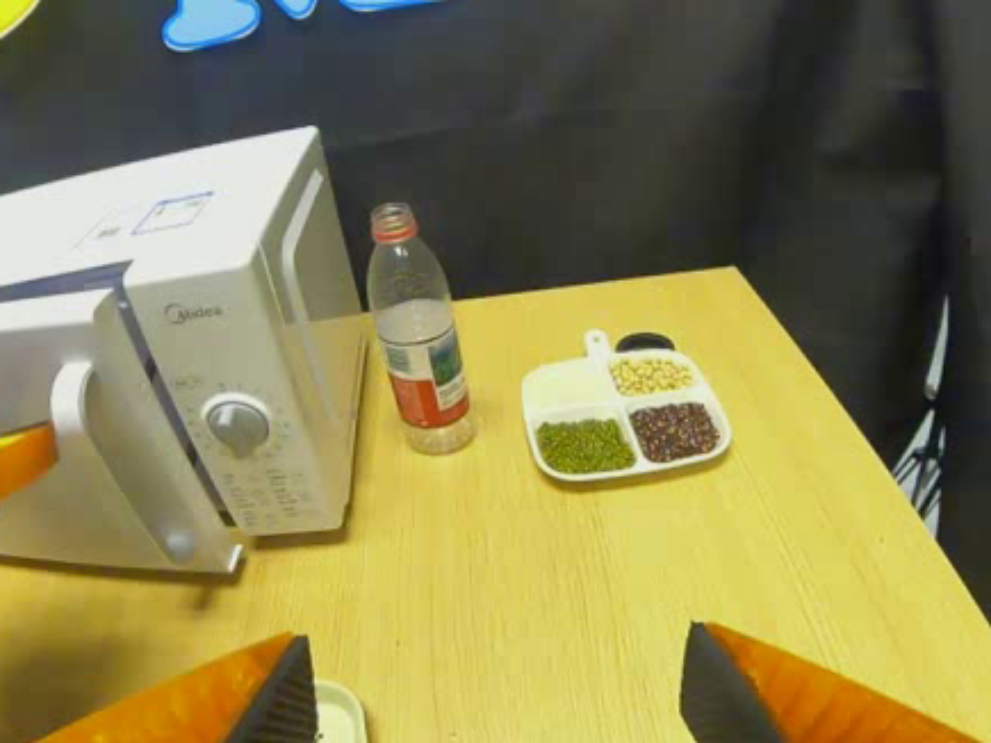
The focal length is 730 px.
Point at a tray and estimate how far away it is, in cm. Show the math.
Location: (570, 388)
Edge pixels: (524, 419), (708, 388)
Span in pixels = sqrt((708 - 524)**2 + (419 - 388)**2) = 187 px
Physical span ~ 15.8 cm
Depth = focal length * physical span / span in pixels = 730 * 15.8 / 187 = 61.7 cm
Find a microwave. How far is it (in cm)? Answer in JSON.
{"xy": [115, 308], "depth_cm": 39.5}
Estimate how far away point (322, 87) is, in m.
0.692
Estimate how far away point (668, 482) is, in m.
0.527
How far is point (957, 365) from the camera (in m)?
0.682
